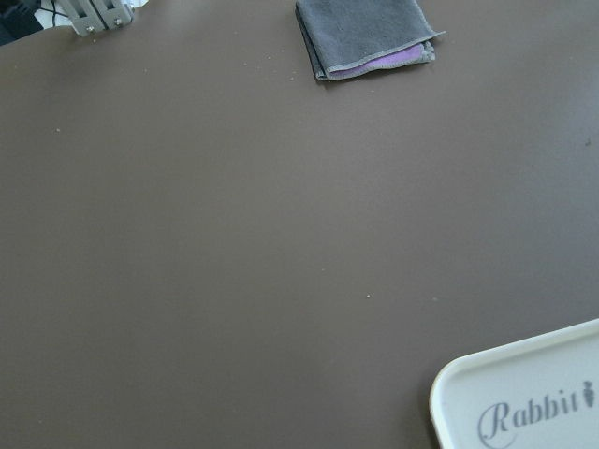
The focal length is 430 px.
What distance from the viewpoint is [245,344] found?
0.34 metres

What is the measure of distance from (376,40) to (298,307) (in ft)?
0.94

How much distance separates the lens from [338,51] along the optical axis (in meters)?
0.45

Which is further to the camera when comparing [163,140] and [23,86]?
[23,86]

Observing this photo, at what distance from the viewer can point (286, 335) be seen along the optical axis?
342mm

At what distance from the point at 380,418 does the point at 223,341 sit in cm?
13.2

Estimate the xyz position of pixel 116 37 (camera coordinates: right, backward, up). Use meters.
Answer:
(-0.215, -0.505, 0.217)

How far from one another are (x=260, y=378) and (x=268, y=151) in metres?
0.21

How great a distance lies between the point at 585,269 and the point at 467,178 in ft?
0.38

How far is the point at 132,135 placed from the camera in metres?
0.44

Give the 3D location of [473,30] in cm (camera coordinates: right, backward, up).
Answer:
(18.1, -45.5, 20.3)

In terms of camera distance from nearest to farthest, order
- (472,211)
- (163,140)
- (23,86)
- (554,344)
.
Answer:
(554,344) → (472,211) → (163,140) → (23,86)

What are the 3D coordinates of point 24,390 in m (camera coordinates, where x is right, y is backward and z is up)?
(-0.221, -0.345, -0.134)

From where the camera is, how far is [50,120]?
18.18 inches

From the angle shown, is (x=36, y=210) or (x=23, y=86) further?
(x=23, y=86)

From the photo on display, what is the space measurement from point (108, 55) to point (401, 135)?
0.34 m

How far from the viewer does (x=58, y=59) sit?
500 millimetres

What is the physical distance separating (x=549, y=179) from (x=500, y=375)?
17.7 centimetres

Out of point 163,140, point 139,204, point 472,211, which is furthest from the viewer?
point 163,140

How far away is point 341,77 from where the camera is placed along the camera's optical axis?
1.435 feet

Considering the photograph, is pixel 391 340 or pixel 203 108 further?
pixel 203 108

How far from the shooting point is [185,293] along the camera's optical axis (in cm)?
36.5

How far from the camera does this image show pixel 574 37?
43.7 cm
